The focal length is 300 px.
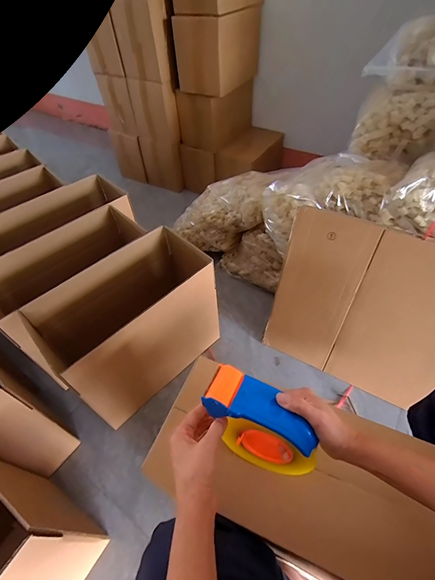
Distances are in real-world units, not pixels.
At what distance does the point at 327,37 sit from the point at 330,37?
0.102 ft

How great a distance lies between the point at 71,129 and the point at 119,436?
2.30 m

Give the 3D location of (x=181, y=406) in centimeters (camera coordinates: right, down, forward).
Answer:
(-6.2, 20.2, 52.0)

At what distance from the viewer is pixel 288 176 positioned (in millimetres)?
1041

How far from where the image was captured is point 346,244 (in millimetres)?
729

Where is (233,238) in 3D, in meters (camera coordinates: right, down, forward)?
(0.060, -0.192, 1.113)

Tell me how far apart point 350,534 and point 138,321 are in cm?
51.5

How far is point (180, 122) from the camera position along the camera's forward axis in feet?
4.46

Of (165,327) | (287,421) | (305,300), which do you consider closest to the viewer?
(287,421)

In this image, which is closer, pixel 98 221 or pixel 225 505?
pixel 225 505

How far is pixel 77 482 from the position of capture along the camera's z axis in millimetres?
754

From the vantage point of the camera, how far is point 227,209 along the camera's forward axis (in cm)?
103.5

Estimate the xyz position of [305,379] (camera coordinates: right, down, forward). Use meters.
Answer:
(0.263, 0.265, 0.893)

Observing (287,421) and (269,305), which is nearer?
(287,421)

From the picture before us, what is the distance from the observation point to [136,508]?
28.21 inches

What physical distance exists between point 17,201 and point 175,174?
73.4cm

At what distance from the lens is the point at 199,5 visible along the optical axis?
1.02 meters

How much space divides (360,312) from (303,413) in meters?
0.52

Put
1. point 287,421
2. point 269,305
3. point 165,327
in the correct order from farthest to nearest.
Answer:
point 269,305
point 165,327
point 287,421

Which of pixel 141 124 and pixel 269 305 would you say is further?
pixel 141 124

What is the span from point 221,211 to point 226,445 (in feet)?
2.59

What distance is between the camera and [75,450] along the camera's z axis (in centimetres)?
78.3

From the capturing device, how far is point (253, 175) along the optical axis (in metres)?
1.04
